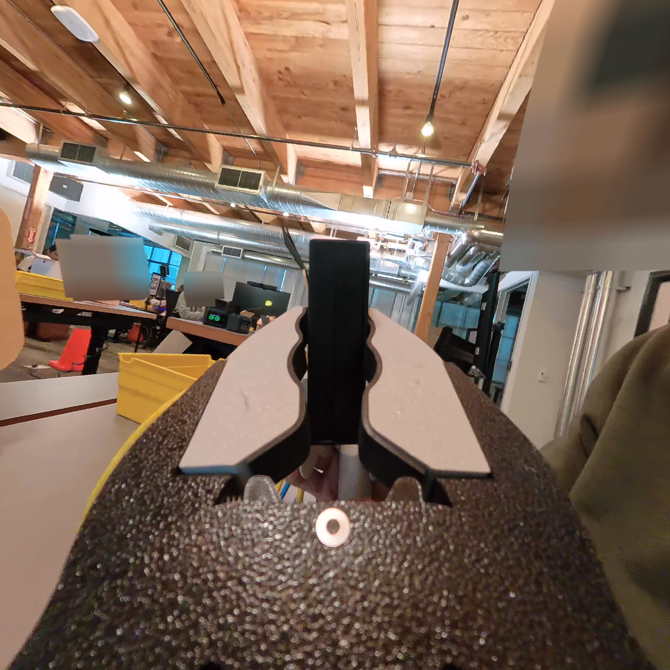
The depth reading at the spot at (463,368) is 1.3 meters.
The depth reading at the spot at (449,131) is 3.1 meters.
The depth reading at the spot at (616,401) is 0.3 meters.
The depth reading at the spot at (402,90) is 2.8 meters.
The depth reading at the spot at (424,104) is 2.9 meters.
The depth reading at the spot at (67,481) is 0.3 meters.
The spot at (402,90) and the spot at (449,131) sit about 0.7 meters from each other.
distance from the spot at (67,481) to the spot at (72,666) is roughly 0.4 meters
